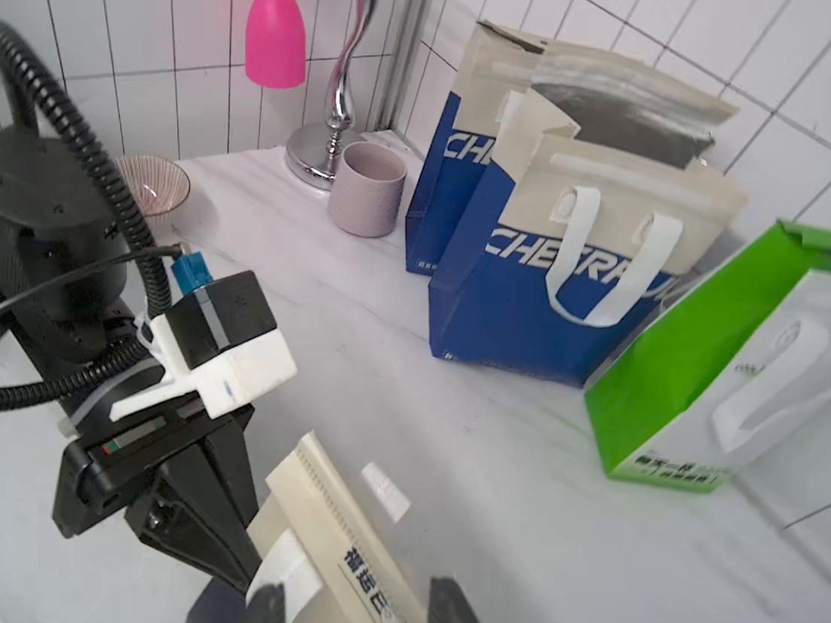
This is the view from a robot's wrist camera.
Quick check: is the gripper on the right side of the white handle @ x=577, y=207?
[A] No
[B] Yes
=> [A]
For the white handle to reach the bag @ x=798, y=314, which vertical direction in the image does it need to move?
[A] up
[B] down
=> [B]
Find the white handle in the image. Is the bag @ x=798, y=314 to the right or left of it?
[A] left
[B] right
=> [B]
